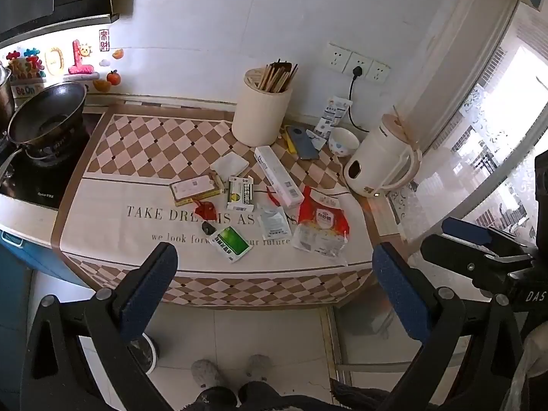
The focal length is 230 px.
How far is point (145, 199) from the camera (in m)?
0.376
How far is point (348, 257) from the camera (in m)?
0.434
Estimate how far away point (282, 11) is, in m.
0.473
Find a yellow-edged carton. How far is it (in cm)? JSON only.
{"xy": [196, 190], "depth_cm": 42.8}
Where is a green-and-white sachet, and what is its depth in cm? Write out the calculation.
Location: (233, 244)
Endpoints: (217, 231), (243, 256)
Size in the image = sqrt((243 - 217)**2 + (256 - 231)**2) = 36 px
Real size ~ 6.3 cm
Depth = focal length * real size / size in the image = 230 * 6.3 / 36 = 40.2 cm
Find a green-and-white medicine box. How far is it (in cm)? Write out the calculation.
Location: (241, 197)
Endpoints: (229, 193), (253, 194)
Size in the image = sqrt((253 - 229)**2 + (194 - 193)**2) = 24 px
Real size ~ 4.9 cm
Depth = focal length * real size / size in the image = 230 * 4.9 / 24 = 47.0 cm
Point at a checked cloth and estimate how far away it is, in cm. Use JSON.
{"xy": [151, 145], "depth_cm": 47.2}
